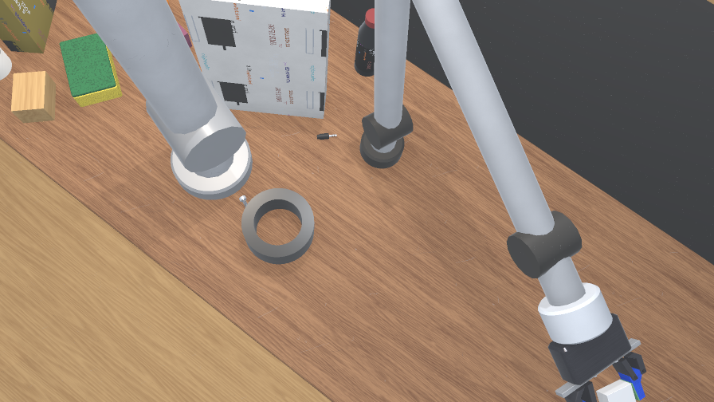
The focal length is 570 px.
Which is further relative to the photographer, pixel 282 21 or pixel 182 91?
pixel 282 21

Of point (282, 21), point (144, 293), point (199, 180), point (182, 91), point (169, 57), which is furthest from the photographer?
point (144, 293)

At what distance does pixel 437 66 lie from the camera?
1.572 m

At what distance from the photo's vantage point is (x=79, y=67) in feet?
3.184

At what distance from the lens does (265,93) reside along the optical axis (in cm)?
94.8

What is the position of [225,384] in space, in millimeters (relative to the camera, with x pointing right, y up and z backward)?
(-348, -483, -1501)

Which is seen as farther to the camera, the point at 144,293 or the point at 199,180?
the point at 144,293

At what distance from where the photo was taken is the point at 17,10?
3.044 feet

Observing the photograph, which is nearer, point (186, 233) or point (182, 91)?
point (182, 91)

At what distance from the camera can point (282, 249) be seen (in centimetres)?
88.3

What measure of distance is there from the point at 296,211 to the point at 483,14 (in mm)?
701

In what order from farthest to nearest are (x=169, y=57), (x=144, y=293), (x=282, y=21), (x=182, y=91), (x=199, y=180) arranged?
(x=144, y=293), (x=199, y=180), (x=282, y=21), (x=182, y=91), (x=169, y=57)

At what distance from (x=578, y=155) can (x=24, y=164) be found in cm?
156.2

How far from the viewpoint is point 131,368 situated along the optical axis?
1.496 m

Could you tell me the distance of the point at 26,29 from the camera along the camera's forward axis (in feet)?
3.141

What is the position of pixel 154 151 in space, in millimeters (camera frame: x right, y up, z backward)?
(-345, 85, -973)

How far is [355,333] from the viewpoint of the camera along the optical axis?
896 mm

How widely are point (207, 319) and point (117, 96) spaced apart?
752 mm

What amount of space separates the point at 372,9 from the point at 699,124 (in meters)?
0.737

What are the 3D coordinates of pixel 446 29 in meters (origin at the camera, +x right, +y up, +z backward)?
(0.094, 0.179, -0.596)

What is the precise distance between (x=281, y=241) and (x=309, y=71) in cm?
27.7

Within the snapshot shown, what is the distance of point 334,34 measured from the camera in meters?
1.079

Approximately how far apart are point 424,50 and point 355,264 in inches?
32.59
